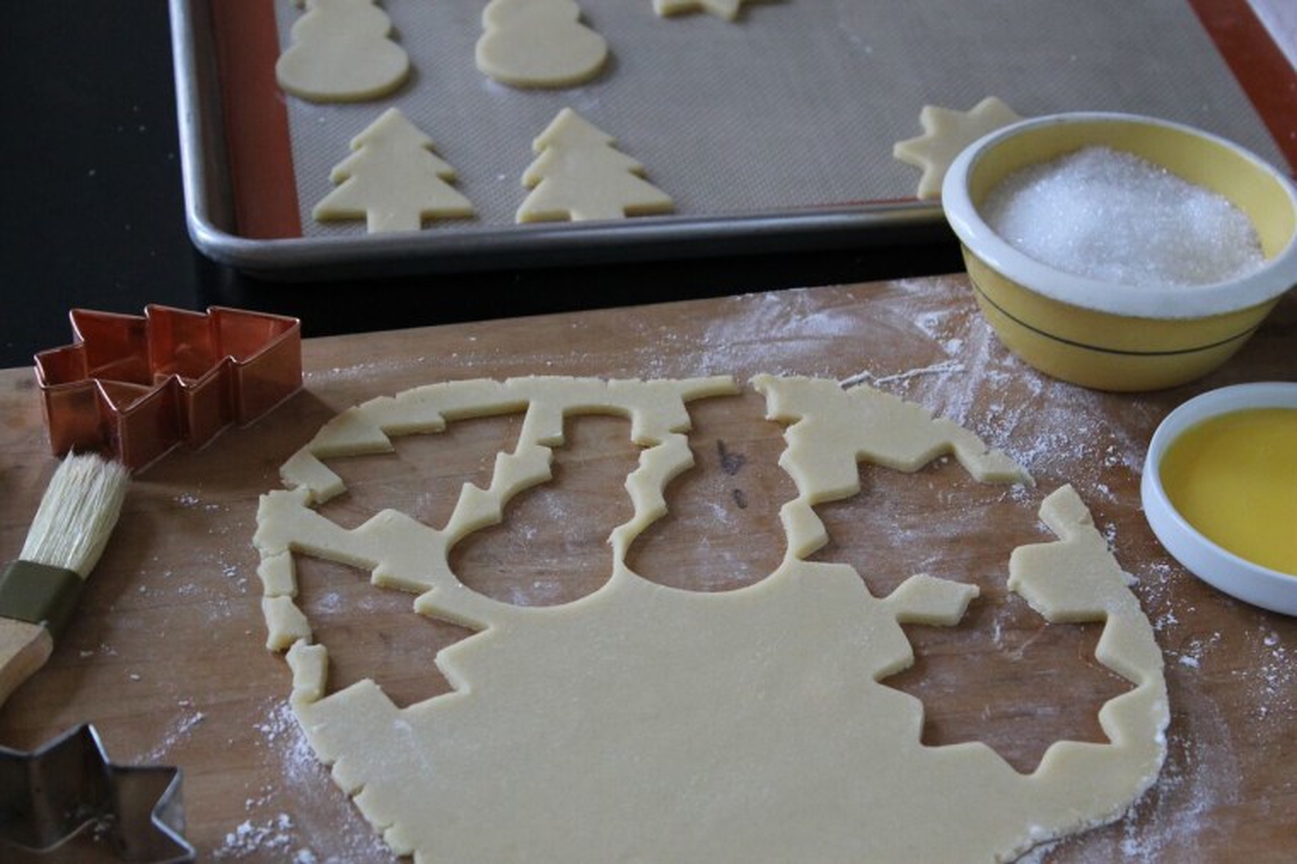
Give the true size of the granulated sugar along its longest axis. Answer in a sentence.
From one end to the other, the granulated sugar is roughly 4 in.

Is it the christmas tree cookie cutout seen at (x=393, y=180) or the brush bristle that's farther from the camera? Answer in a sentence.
Of the christmas tree cookie cutout seen at (x=393, y=180) and the brush bristle, the camera is farther from the christmas tree cookie cutout.

